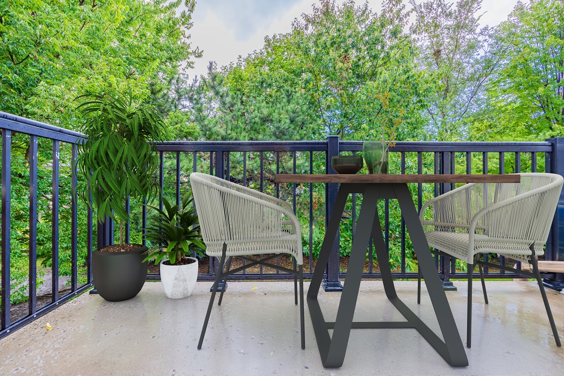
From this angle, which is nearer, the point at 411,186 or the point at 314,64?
the point at 411,186

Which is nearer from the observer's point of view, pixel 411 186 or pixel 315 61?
pixel 411 186

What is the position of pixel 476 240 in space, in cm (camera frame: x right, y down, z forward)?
(97, 26, 134)

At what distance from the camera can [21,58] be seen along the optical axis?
434 cm

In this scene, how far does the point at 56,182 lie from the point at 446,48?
10166 mm

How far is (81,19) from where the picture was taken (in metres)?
4.97

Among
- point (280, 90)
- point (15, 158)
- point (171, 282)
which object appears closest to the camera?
point (171, 282)

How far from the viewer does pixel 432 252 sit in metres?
1.43

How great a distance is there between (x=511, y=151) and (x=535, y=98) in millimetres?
7320

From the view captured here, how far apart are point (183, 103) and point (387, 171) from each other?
5.22 metres

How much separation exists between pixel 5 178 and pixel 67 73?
15.2 ft

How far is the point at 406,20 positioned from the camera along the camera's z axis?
660 cm

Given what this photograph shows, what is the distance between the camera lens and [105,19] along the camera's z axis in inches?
200

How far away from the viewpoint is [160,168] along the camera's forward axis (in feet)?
6.93

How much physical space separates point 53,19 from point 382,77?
568 centimetres

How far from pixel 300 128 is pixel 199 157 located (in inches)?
77.2

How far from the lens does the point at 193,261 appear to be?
190 cm

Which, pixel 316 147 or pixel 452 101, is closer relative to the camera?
pixel 316 147

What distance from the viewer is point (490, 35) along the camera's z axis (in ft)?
25.9

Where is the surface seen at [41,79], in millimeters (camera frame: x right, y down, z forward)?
(-3957, -1783, 4434)

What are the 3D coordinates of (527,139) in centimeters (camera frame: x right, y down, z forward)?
(641, -127, 703)

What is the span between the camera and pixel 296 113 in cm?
490

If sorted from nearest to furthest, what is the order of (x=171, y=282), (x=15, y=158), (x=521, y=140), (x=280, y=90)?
(x=171, y=282) → (x=15, y=158) → (x=280, y=90) → (x=521, y=140)
